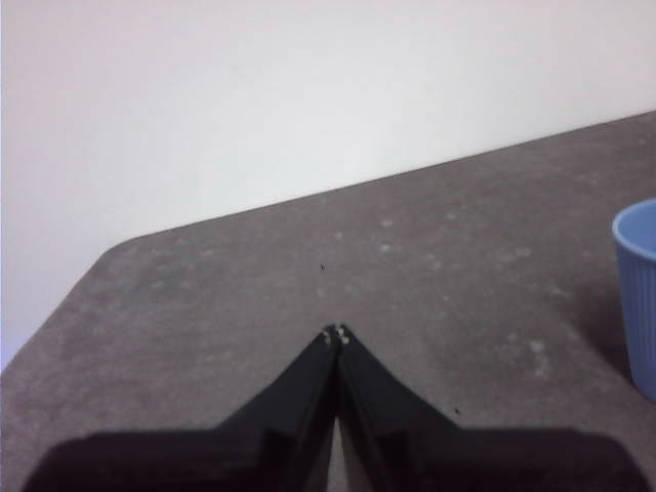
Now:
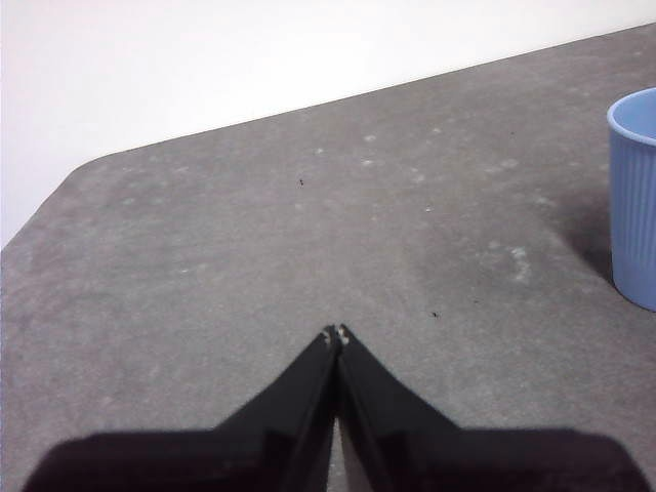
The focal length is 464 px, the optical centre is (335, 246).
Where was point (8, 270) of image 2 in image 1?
[40, 354]
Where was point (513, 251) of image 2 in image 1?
[531, 345]
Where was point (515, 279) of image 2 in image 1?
[534, 374]
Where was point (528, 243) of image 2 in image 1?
[546, 336]
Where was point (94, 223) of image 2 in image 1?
[124, 307]
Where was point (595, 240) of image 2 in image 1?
[611, 334]
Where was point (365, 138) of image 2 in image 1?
[382, 223]
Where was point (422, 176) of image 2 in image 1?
[439, 264]
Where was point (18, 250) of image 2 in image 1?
[51, 333]
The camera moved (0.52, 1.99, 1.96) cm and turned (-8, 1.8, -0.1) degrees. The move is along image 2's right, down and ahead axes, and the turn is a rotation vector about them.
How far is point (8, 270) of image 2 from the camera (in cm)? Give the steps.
Match in image 1: (40, 354)
Lens distortion: small
Without the rotation = (40, 354) rotated by (8, -1.8, 0.1) degrees = (26, 288)
Disparity in x = 26 - 8 = 18 px
Pixels from centre = 26 - 335 = -309 px
Depth = (focal length × move right - pixels from centre × move ahead) / disparity = (464 × 0.52 - (-309) × 1.96) / 18 = (241.28 - (-605.64)) / 18 = 846.92 / 18 = 47.1 cm
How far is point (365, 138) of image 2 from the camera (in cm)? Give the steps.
Match in image 1: (382, 223)
Lens distortion: small
Without the rotation = (382, 223) rotated by (8, -1.8, 0.1) degrees = (368, 157)
Disparity in y = 157 - 138 = 19 px
Pixels from centre = 157 - 246 = -89 px
Depth = (focal length × move down - pixels from centre × move ahead) / disparity = (464 × 1.99 - (-89) × 1.96) / 19 = (923.36 - (-174.44)) / 19 = 1097.8 / 19 = 57.8 cm
